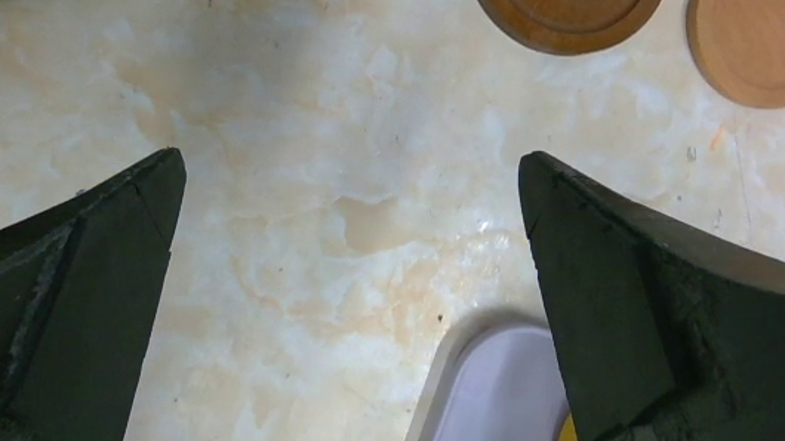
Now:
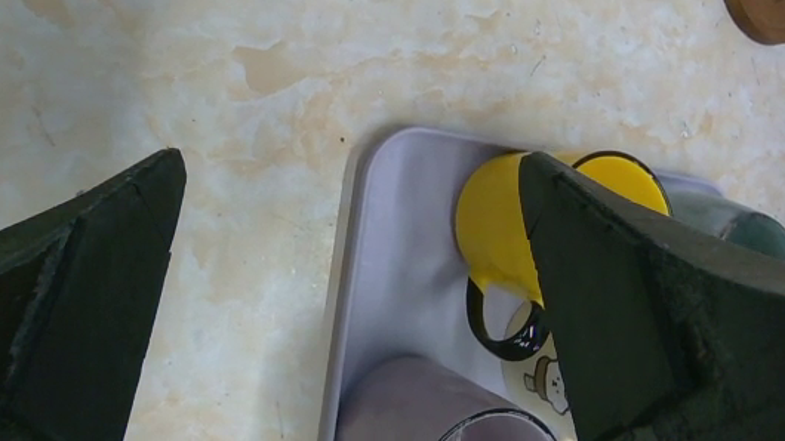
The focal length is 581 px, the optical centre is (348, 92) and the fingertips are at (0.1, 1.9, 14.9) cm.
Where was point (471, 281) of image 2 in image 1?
out of view
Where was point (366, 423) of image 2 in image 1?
out of view
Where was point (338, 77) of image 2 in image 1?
[449, 246]
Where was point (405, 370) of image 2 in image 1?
out of view
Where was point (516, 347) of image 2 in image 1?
out of view
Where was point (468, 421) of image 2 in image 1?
out of view
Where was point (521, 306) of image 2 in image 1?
out of view
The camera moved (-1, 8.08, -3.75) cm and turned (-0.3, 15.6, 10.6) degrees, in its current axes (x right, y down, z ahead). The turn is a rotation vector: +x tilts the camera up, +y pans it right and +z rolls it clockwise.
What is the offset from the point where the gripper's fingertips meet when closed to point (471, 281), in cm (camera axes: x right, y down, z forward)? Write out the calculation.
Same point in image 1: out of view, so can't triangulate
Depth by eye ≈ 32.9 cm
Right of the camera = (x − centre x) × depth ÷ focal length = (471 − 348) × 32.9 ÷ 581 = 7.0 cm
Down from the camera = (y − centre y) × depth ÷ focal length = (281 − 92) × 32.9 ÷ 581 = 10.7 cm
Offset = (right, down, depth) − fingertips = (7.0, 10.7, 32.9) − (0.1, 1.9, 14.9) = (6.9, 8.8, 18.0) cm
Between the fingers? no
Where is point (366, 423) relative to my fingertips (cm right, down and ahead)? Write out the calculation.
Same point in image 1: out of view, so can't triangulate
Depth by eye ≈ 28.3 cm
Right of the camera ≈ 0.9 cm
Down from the camera ≈ 16.3 cm
Offset = (right, down, depth) − fingertips = (0.9, 16.3, 28.3) − (0.1, 1.9, 14.9) = (0.8, 14.4, 13.4) cm
Between the fingers? no
